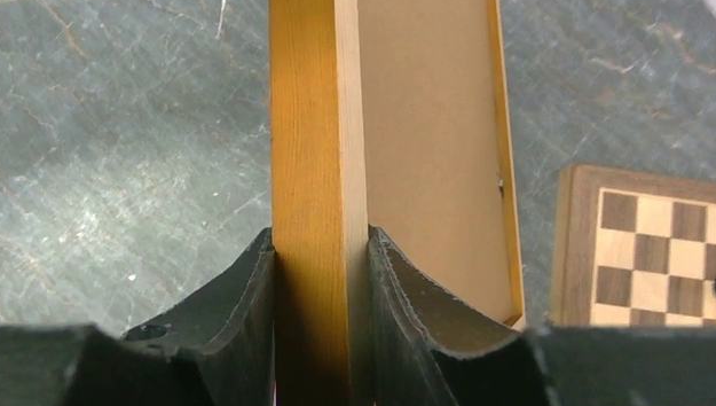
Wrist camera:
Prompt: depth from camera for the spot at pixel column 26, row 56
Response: 40.7cm

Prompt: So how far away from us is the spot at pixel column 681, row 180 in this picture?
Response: 43.1cm

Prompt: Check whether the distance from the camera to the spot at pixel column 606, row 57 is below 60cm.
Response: Yep

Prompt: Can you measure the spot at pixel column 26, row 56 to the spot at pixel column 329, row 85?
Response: 41.1cm

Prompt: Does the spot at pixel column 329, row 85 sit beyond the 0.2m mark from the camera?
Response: Nope

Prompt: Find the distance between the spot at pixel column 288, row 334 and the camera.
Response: 12.1cm

